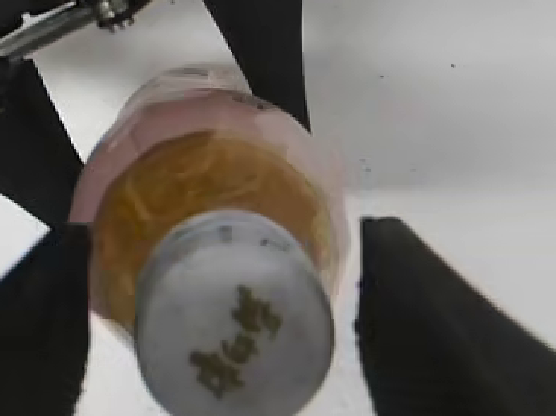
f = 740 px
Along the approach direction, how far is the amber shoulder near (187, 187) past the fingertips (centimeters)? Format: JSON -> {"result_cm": 2.4}
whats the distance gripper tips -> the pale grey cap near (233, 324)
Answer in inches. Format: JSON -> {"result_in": 0.6}
